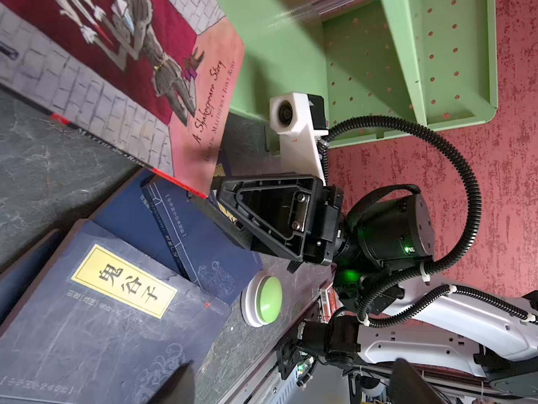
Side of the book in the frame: left.
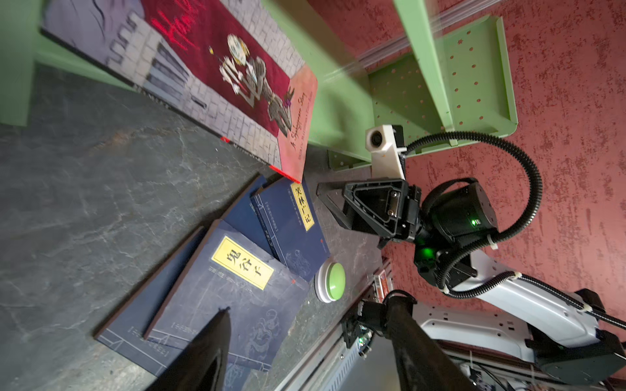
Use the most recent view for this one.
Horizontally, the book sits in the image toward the left.
